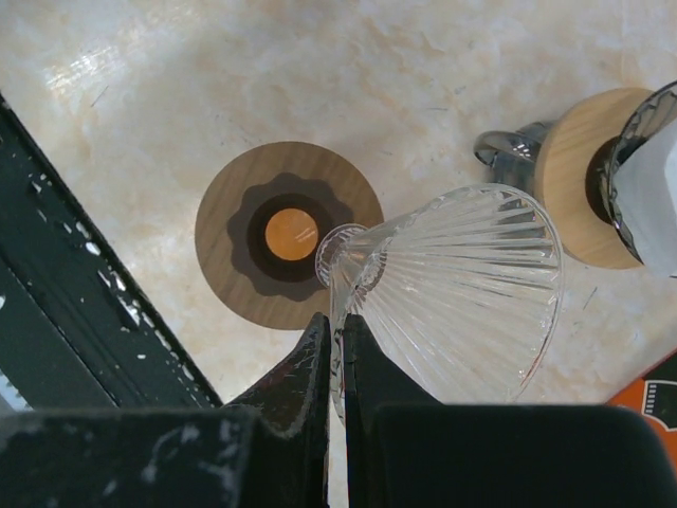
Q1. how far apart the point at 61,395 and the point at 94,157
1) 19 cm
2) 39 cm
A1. 1) 19 cm

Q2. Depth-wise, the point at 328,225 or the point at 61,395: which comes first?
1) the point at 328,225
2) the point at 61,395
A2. 1) the point at 328,225

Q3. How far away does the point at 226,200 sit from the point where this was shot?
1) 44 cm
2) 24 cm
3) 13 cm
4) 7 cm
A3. 2) 24 cm

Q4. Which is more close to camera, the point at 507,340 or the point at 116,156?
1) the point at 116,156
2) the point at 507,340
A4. 2) the point at 507,340

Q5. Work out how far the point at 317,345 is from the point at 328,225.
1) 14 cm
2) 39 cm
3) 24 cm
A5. 1) 14 cm

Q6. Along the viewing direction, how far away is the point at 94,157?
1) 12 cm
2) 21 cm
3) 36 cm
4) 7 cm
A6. 3) 36 cm

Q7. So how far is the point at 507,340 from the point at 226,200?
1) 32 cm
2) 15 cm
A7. 2) 15 cm

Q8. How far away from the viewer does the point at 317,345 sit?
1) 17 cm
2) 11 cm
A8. 2) 11 cm

